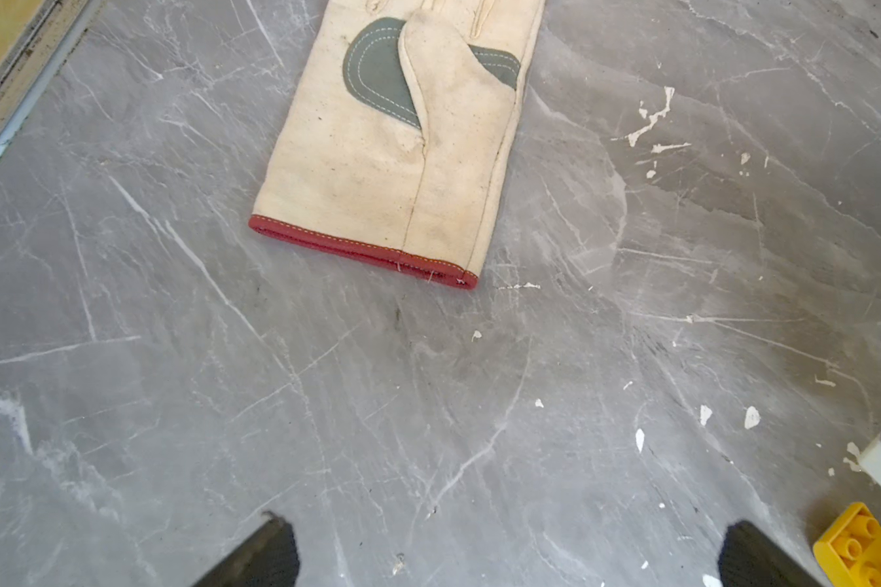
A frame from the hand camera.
Need depth of the glove at 382,187 from the camera. Measure in cm. No need to be exact. Say it as you would aloud.
Answer:
twenty-five centimetres
Move the jaws to point at the glove at 382,187: how far each way (cm)? No need to be exact. Say it as you would aloud.
Answer:
seven centimetres left, three centimetres up
